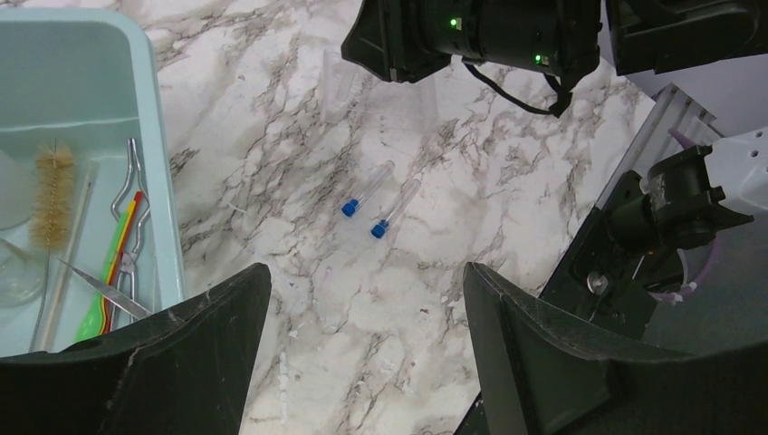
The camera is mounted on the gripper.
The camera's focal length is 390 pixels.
1. Considering the blue cap located at (379, 228) and the tan brush located at (54, 162), which is closer to the gripper's fingertip position?
the blue cap
2. Measured directly from the gripper's fingertips, is the light teal plastic bin located at (78, 77) more than 10 cm away?
yes
